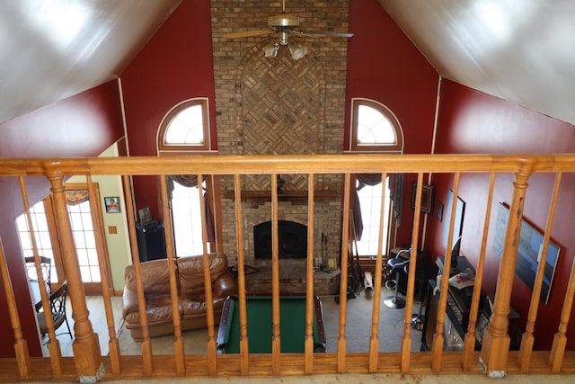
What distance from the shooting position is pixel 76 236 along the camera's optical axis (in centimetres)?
812

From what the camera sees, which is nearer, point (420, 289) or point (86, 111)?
point (86, 111)

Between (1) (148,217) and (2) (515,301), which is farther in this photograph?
(1) (148,217)

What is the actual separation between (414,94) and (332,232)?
8.92ft

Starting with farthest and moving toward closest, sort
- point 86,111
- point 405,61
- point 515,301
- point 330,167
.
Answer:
point 405,61, point 86,111, point 515,301, point 330,167

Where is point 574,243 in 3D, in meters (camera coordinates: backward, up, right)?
(-4.08, -0.45, 2.53)

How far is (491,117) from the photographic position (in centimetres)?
577

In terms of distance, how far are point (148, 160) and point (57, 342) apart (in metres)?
0.93

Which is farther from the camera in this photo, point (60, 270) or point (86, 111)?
point (60, 270)

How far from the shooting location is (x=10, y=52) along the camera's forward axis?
11.2 feet

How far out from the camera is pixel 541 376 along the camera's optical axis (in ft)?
6.88

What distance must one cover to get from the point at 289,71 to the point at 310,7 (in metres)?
1.01

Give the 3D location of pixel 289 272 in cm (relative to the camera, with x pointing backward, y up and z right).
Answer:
(-798, -139, 4)

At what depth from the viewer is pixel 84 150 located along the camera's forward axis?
20.5ft

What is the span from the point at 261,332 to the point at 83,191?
4504 mm

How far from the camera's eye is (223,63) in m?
7.41

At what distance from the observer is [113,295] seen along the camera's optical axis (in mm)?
8328

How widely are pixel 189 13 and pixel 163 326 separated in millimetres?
4821

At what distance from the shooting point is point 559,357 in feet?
6.84

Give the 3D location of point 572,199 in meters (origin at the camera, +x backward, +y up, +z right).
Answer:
(-4.12, -0.06, 2.54)

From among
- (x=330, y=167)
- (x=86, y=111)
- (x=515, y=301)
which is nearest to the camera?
(x=330, y=167)

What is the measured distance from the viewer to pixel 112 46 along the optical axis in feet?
19.0

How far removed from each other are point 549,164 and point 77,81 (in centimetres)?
531
